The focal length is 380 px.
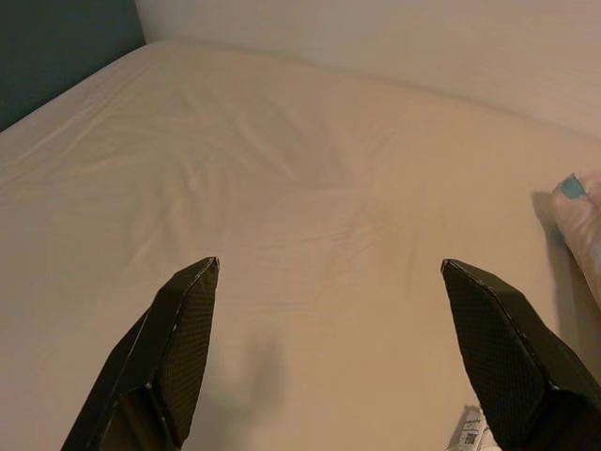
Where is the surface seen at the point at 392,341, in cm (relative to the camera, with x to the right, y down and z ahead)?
(9.4, 12.5, 39.6)

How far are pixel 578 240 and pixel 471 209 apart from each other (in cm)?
13.3

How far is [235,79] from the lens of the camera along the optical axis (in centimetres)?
79.9

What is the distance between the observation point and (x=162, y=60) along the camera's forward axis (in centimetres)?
84.0

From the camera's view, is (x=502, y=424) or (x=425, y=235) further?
(x=425, y=235)

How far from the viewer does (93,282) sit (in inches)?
17.91

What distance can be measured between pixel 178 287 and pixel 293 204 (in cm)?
45.0

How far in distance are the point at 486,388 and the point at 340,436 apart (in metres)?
0.29

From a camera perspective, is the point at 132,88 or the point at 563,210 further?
the point at 132,88

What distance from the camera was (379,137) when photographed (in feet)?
2.17

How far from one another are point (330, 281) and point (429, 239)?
15.0cm

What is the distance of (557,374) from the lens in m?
0.07

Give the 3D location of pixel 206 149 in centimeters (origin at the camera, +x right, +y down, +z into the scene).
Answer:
(-15.7, -11.7, 62.8)

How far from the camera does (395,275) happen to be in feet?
1.49

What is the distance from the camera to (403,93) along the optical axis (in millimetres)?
790

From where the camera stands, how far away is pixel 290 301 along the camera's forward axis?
430 millimetres

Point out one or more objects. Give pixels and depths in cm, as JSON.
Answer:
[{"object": "small white scrap", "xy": [467, 435], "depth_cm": 33.0}]

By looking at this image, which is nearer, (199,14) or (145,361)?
(145,361)
